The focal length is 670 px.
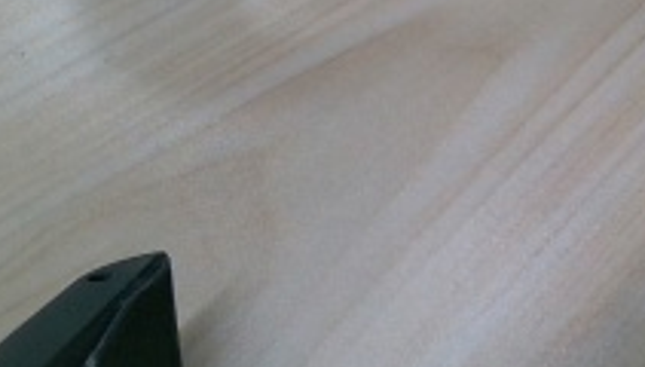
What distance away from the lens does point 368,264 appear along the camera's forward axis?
12.3 centimetres

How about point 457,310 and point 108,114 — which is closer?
point 457,310

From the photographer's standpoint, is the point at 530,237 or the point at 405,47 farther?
the point at 405,47

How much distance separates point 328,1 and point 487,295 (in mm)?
77

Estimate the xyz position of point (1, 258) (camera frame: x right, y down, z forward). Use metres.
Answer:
(-0.059, 0.014, 0.128)

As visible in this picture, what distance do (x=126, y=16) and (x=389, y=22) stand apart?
5.8 cm

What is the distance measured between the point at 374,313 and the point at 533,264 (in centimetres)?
3.1

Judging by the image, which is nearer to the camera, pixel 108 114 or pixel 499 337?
pixel 499 337

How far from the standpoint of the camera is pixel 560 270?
119mm

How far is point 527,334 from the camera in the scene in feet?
0.373

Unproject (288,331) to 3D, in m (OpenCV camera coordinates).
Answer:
(-0.006, 0.026, 0.117)

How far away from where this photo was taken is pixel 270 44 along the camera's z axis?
0.490 feet

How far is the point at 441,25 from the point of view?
0.489ft

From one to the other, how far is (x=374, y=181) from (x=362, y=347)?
0.110ft

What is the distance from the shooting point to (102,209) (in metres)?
0.132

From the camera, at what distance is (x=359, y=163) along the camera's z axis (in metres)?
0.133

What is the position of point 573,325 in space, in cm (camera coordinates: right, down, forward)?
(4.5, 2.5, 11.4)

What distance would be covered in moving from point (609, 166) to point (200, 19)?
9.4 centimetres

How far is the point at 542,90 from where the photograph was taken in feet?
0.456

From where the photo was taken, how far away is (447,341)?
114 mm
